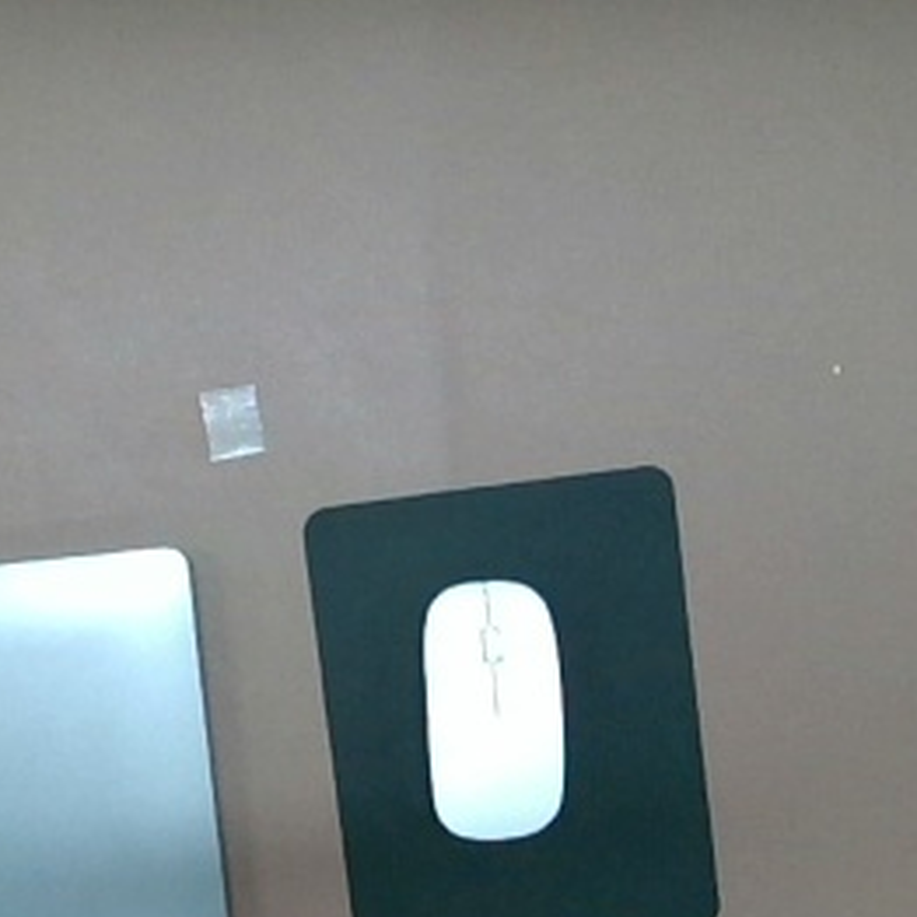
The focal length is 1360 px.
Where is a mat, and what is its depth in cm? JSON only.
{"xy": [635, 859], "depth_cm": 60.5}
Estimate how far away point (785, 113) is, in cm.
58.8
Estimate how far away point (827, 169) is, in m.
0.589
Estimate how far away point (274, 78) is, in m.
0.586
